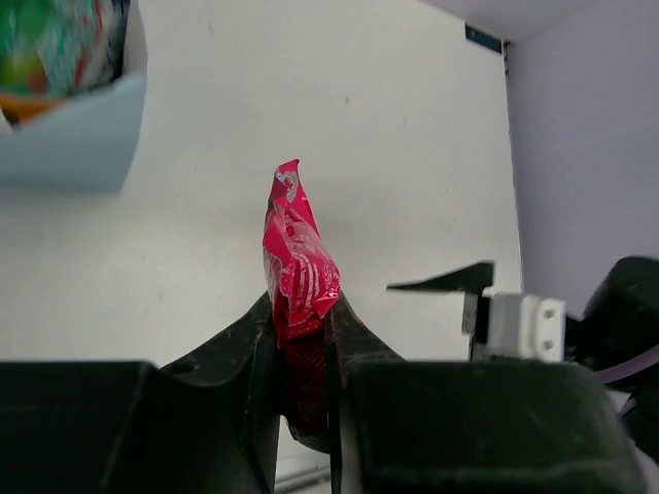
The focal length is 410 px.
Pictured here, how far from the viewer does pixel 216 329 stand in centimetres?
46.4

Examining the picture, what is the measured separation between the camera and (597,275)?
70.1 centimetres

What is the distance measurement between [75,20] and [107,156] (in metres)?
0.100

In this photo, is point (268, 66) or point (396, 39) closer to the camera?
point (268, 66)

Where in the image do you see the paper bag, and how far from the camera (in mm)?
(72, 144), 253 mm

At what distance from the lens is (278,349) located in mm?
88

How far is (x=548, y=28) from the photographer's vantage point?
0.778m

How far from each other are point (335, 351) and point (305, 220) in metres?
0.058

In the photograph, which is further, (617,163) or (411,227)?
(617,163)

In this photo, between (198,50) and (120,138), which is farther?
(198,50)

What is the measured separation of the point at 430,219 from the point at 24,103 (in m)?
0.549

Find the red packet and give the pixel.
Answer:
(297, 258)

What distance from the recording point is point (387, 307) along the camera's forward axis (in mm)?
593

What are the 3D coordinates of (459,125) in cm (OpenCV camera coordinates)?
(24.3, -22.2, 70.9)

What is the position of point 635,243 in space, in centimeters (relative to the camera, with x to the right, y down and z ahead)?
(51.4, -1.2, 65.3)

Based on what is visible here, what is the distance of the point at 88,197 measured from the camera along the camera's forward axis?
40.8cm

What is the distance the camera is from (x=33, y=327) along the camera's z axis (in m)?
0.377

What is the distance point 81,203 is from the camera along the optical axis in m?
0.405

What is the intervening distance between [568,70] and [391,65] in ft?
1.222
